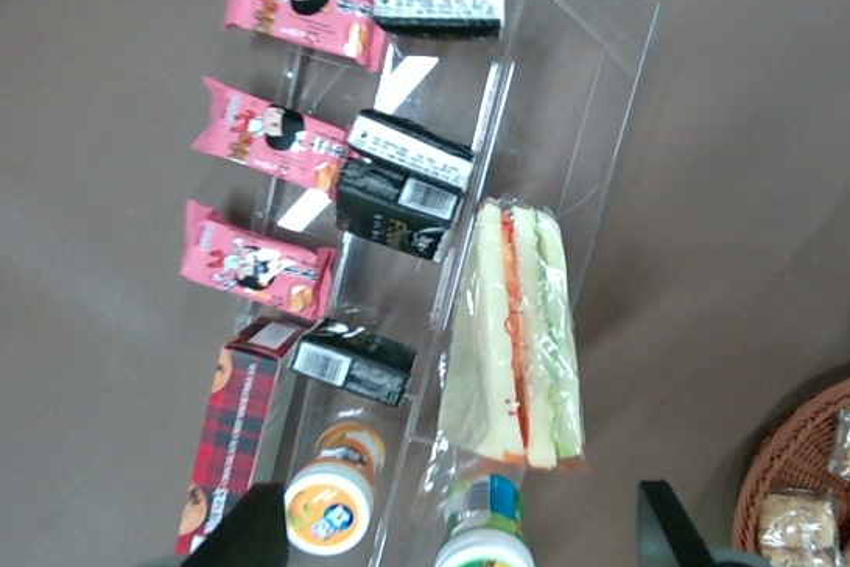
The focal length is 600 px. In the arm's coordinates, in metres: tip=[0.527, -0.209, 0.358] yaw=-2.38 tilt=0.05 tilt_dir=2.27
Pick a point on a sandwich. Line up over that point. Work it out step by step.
Sandwich: pixel (509, 405)
Going straight down, the gripper lands at: (486, 342)
Error right in the picture: about 0.010 m
Error up in the picture: about -0.024 m
Picture right, in the arm's axes = (cos(yaw), sin(yaw)) = (cos(-2.38), sin(-2.38)) = (-0.724, -0.690)
Picture up, in the arm's axes = (-sin(yaw), cos(yaw)) = (0.690, -0.724)
Move = error right * picture right + error up * picture up = 0.010 * (-0.724, -0.690) + (-0.024) * (0.690, -0.724) = (-0.024, 0.010) m
Goal = tip + move = (0.527, -0.209) + (-0.024, 0.010) = (0.503, -0.199) m
Length of the move = sqrt((-0.024)^2 + 0.010^2) = 0.026 m
Lined up before moving (within 0.02 m)? 0.026 >= 0.02, so no
